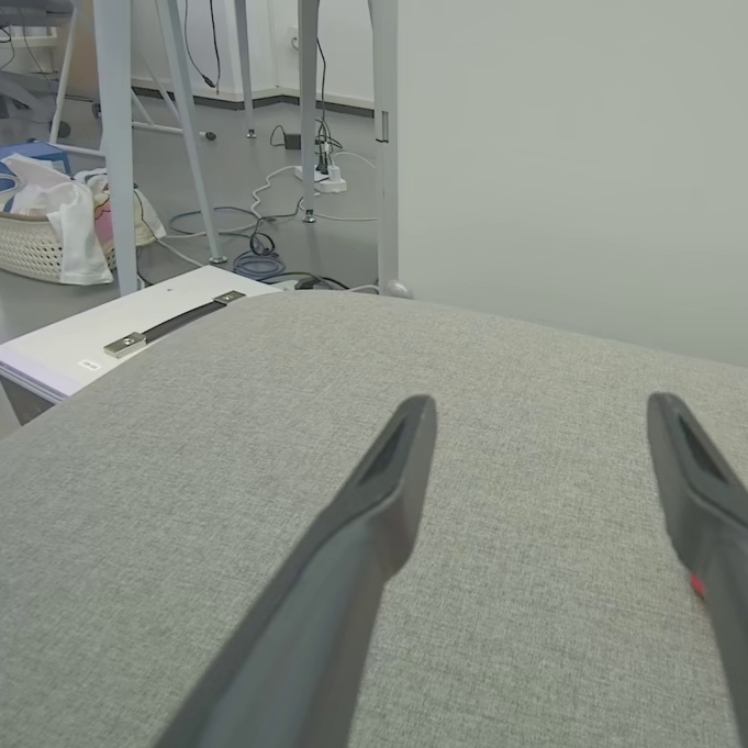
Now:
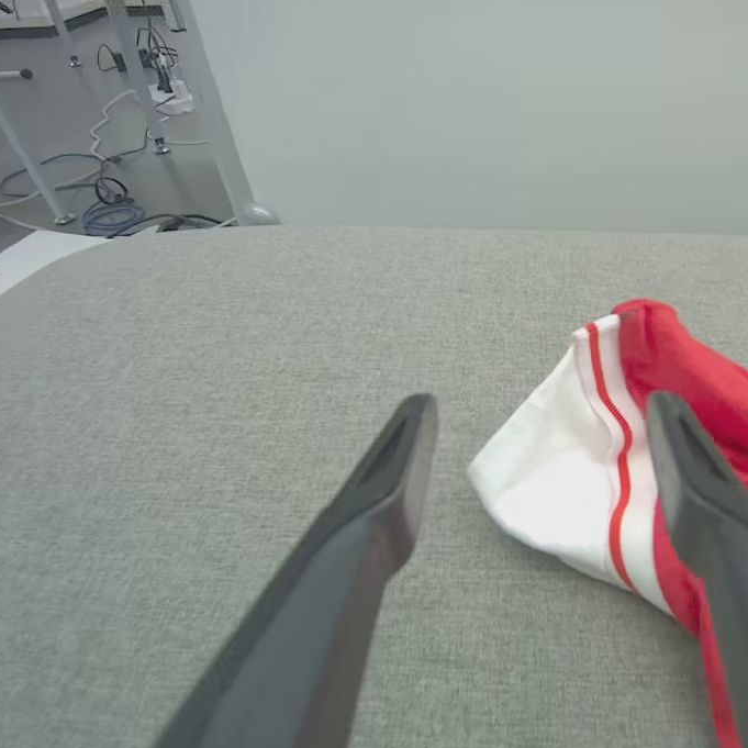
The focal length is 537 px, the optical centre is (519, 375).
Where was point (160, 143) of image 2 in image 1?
[309, 213]
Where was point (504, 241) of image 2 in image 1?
[619, 350]
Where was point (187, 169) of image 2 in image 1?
[323, 239]
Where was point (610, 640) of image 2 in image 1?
[689, 666]
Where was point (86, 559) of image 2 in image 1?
[296, 516]
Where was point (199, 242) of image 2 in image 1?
[378, 304]
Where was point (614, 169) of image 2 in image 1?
[710, 309]
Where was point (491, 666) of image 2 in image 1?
[595, 661]
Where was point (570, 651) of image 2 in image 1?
[657, 666]
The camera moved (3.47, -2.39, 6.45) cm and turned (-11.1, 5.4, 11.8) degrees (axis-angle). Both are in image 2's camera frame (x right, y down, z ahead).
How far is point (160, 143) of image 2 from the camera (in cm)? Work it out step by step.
Match in image 1: (309, 213)
Lens distortion: too large to triangulate
Depth ~ 134.3 cm
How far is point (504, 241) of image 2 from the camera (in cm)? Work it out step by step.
Match in image 1: (619, 350)
Lens distortion: small
With the camera's turn undone = (619, 350) rotated by (11.1, -5.4, -11.8) degrees = (552, 230)
Disparity in x = 552 - 504 = 48 px
Pixels from centre = 552 - 519 = 33 px
Depth = (focal length * move right - pixels from centre * move ahead) / disparity = (537 * 3.47 - 33 * 6.45) / 48 = (1863.39 - 212.85) / 48 = 1650.54 / 48 = 34.4 cm
